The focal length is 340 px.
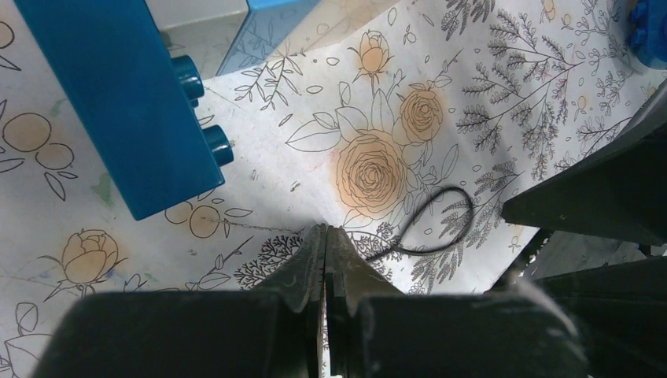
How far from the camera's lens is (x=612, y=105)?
245 mm

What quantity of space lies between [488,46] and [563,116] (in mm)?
81

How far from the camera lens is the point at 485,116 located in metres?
0.191

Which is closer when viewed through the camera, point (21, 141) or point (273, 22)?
point (273, 22)

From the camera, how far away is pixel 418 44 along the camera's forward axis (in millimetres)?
167

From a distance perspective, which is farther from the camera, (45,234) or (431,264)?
(431,264)

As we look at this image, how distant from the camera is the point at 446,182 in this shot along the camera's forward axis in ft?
0.599

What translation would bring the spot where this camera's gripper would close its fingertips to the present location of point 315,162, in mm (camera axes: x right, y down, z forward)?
(-6, -32, 0)

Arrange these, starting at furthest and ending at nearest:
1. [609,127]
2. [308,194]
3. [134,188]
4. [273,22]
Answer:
[609,127]
[308,194]
[273,22]
[134,188]

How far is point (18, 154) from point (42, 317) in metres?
0.054

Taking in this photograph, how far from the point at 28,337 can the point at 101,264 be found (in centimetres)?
3.0

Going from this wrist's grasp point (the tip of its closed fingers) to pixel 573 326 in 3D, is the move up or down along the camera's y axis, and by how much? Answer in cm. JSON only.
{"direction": "down", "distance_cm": 3.1}

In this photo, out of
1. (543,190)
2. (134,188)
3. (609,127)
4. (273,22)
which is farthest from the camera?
(609,127)

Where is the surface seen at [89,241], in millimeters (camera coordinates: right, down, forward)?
(-85, 17, 116)

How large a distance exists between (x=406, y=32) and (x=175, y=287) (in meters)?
0.153

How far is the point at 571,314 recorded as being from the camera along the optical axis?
12.3cm

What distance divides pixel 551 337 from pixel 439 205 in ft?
0.510

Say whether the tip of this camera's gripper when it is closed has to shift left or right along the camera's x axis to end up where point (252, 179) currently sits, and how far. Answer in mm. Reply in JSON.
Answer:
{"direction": "left", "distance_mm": 32}

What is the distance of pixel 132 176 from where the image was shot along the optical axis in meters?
0.065

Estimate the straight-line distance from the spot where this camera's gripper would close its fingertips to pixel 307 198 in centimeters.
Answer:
1.9

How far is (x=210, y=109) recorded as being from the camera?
12.9 centimetres

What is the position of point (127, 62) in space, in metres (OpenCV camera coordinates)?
(-0.039, -0.024, 0.063)

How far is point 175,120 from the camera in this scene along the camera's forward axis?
0.067 meters

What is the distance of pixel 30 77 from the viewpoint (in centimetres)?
10.5

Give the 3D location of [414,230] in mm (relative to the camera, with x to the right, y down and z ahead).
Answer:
(41, 20, 176)

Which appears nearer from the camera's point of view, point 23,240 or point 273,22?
point 273,22

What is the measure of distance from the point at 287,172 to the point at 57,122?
0.080 meters
